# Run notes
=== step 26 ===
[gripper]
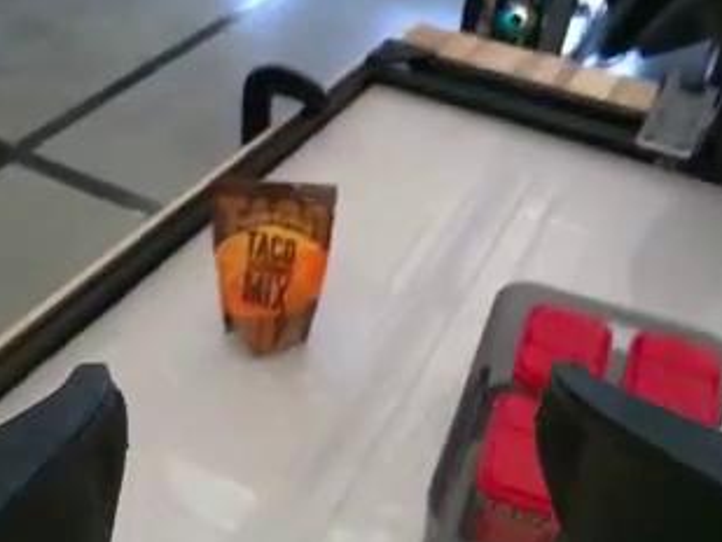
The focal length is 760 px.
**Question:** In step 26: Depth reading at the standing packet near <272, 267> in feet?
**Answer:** 1.7 ft

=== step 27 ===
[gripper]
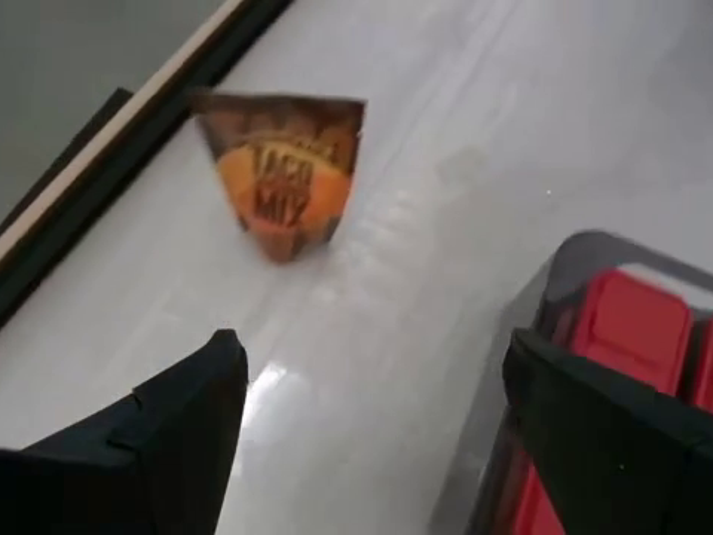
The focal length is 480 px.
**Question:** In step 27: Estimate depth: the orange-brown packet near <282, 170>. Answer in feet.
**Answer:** 0.8 ft

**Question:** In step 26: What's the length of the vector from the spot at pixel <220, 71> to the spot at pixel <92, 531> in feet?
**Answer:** 9.7 ft

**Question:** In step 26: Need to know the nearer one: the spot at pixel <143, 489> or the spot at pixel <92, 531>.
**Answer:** The spot at pixel <92, 531>

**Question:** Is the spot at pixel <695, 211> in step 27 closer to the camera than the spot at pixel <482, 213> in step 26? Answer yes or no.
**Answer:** Yes

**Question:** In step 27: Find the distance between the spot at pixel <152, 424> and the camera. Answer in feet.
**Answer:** 0.2 ft

